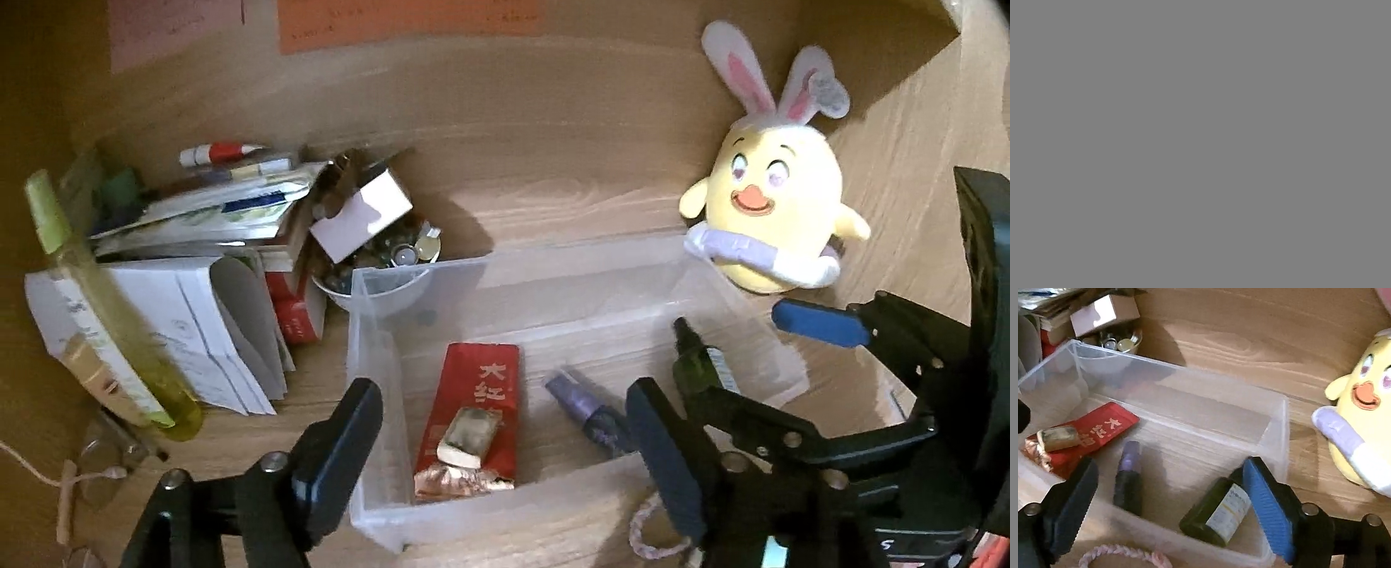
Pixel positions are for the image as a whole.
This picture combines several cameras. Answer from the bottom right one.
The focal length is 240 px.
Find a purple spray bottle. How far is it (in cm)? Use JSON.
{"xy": [1129, 477], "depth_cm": 19.7}
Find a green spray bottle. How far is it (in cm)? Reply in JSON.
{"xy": [1216, 511], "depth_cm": 16.0}
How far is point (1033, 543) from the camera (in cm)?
5.5
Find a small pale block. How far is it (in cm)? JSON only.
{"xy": [1058, 438], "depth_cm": 21.0}
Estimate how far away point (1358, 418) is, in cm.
18.1
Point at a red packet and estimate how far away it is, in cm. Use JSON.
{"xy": [1104, 428], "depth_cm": 26.0}
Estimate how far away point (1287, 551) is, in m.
0.060
